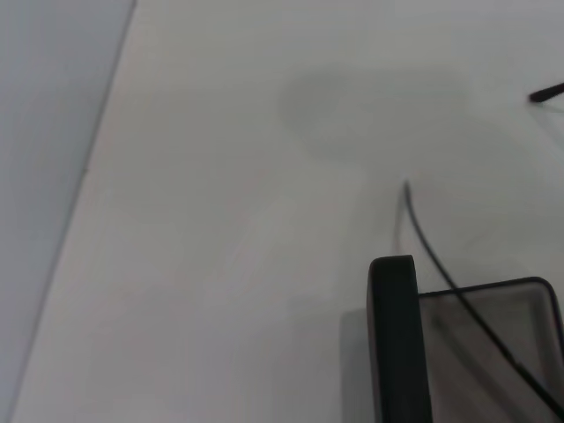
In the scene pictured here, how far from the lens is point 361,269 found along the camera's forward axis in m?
0.328

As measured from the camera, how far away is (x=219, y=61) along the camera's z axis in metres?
0.420

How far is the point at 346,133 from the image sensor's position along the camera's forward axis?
0.368m

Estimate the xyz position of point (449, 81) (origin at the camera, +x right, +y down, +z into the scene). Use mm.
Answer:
(114, -87, 356)

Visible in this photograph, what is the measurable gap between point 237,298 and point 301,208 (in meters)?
0.074

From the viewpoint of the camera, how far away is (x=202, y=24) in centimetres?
43.6

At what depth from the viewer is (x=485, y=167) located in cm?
33.0

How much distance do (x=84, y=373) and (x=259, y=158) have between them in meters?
0.188

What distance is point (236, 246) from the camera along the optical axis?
357 mm

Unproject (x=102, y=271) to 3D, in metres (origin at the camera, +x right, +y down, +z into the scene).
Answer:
(-0.124, 0.042, 0.386)

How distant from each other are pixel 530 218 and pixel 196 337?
0.211 m

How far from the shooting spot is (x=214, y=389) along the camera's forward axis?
31.9cm

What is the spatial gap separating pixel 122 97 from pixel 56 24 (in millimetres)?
76

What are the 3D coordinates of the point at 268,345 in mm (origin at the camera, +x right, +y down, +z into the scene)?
(-5, 78, 318)

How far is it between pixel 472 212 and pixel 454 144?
0.155ft

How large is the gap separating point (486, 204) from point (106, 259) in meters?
0.259

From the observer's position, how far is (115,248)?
38.9 centimetres

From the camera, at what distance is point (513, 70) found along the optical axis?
34.7 centimetres
